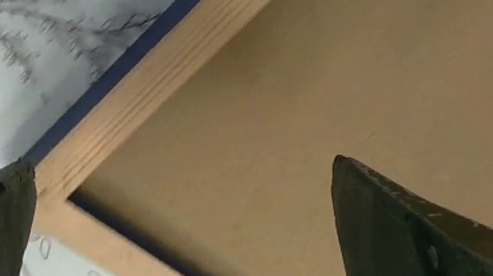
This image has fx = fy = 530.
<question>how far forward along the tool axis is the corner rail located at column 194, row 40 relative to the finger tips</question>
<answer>Around 3.6 centimetres.</answer>
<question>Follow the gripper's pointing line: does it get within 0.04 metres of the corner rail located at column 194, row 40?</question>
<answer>Yes.</answer>
